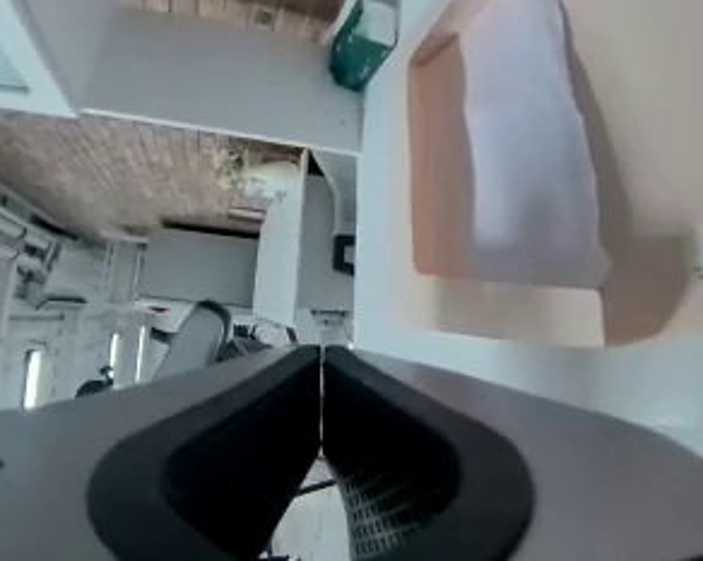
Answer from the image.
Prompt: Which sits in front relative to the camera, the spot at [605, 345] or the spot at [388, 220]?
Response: The spot at [605, 345] is nearer.

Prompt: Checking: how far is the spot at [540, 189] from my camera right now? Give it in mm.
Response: 261 mm.

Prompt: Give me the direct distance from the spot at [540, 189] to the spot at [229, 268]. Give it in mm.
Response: It's about 2462 mm.

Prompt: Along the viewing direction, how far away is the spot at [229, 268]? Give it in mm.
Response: 2512 mm from the camera.

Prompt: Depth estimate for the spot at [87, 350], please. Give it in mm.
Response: I'd estimate 3979 mm.

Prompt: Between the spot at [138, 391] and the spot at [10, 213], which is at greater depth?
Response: The spot at [10, 213] is the more distant one.

